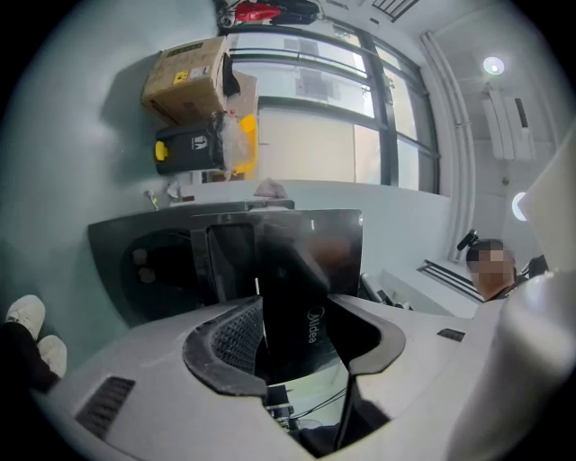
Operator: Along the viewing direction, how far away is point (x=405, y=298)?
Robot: Roughly 1.27 meters
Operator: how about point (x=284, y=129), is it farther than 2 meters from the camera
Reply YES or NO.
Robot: NO
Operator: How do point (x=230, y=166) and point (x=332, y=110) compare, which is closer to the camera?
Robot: Point (x=230, y=166)
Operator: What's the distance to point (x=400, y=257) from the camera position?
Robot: Roughly 1.71 meters
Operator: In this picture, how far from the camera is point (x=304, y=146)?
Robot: Roughly 1.43 meters
